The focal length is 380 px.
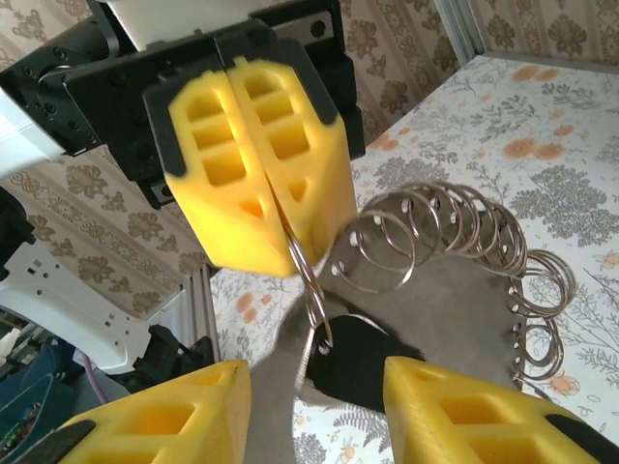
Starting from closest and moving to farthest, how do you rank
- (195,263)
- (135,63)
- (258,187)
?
1. (258,187)
2. (135,63)
3. (195,263)

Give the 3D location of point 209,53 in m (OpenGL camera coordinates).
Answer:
(-0.035, 0.060, -0.127)

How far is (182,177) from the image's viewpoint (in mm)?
98

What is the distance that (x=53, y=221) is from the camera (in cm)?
70.8

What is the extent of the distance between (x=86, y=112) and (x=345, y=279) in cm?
10.4

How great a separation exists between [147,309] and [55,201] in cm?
30.6

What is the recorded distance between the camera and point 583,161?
0.448 m

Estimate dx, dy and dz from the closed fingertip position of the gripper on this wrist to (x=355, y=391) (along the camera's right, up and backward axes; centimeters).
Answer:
(1.1, -0.9, -1.2)

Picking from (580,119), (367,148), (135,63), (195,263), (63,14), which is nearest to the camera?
(135,63)

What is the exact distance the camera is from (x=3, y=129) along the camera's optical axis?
0.744ft

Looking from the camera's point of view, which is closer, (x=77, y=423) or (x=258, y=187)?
(x=77, y=423)

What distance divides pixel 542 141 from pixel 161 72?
1.731ft

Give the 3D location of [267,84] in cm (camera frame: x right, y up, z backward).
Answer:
(-1.4, 4.5, -11.5)

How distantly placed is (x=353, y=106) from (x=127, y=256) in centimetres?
75.1

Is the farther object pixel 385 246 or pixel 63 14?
pixel 63 14

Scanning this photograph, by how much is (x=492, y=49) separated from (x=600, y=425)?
27.60 inches

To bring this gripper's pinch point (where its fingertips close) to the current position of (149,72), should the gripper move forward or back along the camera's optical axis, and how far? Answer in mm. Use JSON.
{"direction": "forward", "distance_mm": 32}

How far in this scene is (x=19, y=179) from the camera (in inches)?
25.77

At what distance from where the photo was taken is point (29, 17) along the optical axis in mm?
559

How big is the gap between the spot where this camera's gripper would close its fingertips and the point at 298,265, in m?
0.028

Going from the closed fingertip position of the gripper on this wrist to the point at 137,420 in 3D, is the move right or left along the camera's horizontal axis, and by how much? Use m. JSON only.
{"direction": "left", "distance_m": 0.032}

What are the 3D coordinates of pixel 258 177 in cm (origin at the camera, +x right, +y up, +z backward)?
(-1.4, 1.4, -9.7)

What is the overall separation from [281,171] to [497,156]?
1.720 feet

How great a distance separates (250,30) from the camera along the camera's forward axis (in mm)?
122

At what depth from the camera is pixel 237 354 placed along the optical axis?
592 mm

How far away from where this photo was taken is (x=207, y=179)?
0.098 metres

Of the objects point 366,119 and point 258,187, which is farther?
point 366,119
